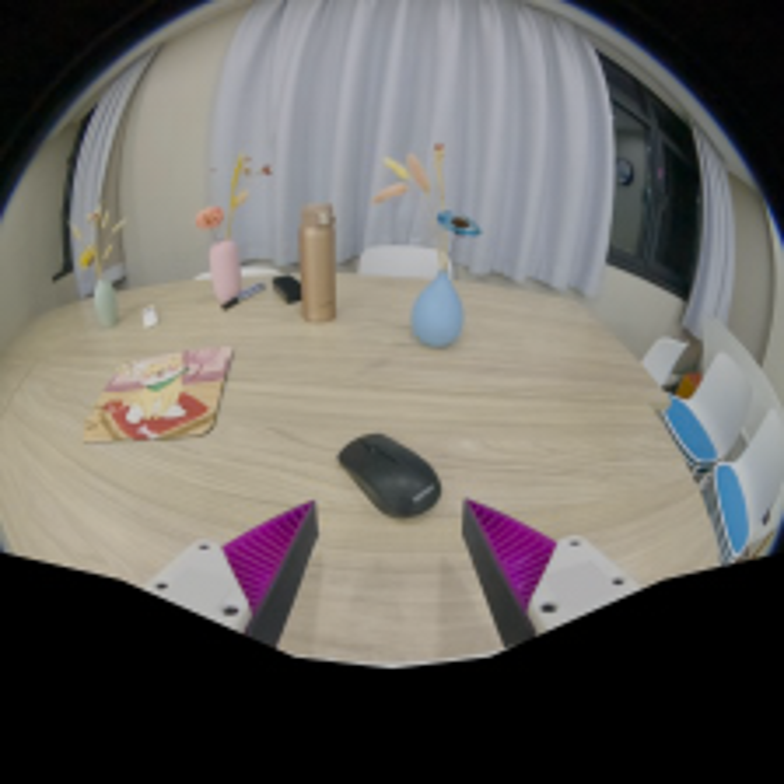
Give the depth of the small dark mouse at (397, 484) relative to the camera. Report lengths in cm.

About 26.0 cm from the camera.

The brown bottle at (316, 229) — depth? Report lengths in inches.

Around 17.3 in.

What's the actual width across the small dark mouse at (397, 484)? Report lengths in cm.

5.9 cm wide.

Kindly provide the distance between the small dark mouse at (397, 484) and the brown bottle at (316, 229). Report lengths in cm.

Looks like 41.0 cm.

